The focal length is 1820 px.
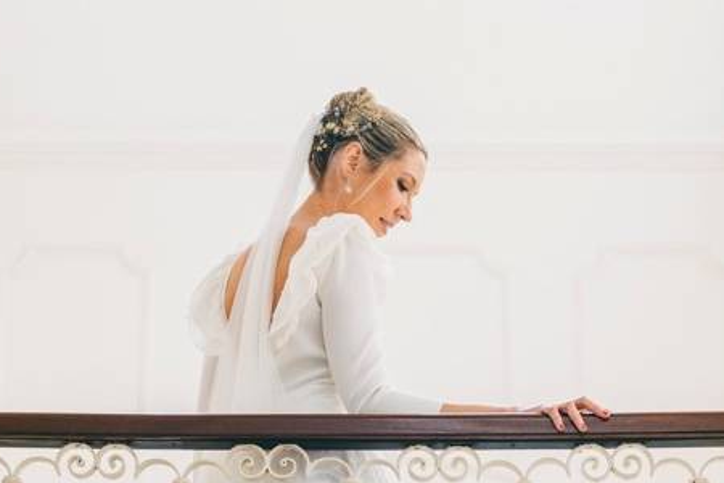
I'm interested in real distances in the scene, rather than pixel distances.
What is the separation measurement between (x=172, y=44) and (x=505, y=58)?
4.79 ft

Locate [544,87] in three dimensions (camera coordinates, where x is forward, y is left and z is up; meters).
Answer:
(7.90, -0.79, 0.67)

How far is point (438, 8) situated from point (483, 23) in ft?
0.68

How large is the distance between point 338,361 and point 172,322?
4.27 metres

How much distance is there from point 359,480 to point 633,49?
4.90 metres

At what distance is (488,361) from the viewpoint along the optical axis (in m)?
7.66

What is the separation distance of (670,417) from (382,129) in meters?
0.98

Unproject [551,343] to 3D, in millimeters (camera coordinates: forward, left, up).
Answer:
(7660, -797, -431)

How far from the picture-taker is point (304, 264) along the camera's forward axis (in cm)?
352

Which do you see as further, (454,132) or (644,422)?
(454,132)

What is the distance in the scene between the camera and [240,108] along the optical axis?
7888 mm

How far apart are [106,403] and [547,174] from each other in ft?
6.92

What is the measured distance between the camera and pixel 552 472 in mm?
7486

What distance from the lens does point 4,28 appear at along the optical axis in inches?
313

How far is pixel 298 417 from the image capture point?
10.6 feet

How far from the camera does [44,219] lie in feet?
25.6

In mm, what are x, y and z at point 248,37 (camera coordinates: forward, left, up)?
(7972, 498, 893)

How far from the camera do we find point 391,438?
324cm

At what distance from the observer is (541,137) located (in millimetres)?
7798

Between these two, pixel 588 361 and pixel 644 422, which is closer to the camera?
pixel 644 422

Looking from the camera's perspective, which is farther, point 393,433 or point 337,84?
point 337,84
